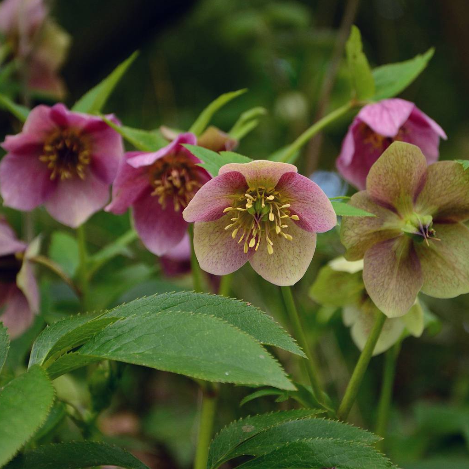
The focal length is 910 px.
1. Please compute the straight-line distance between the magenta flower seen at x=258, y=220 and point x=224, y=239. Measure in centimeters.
1.7
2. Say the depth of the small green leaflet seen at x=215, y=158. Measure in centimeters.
36.7
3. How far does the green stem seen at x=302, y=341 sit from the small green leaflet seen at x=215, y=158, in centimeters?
8.5
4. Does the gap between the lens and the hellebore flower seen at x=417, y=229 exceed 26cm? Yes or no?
Yes.
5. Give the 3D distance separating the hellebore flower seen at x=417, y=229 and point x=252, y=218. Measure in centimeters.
7.2
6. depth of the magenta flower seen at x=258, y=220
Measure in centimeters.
38.7
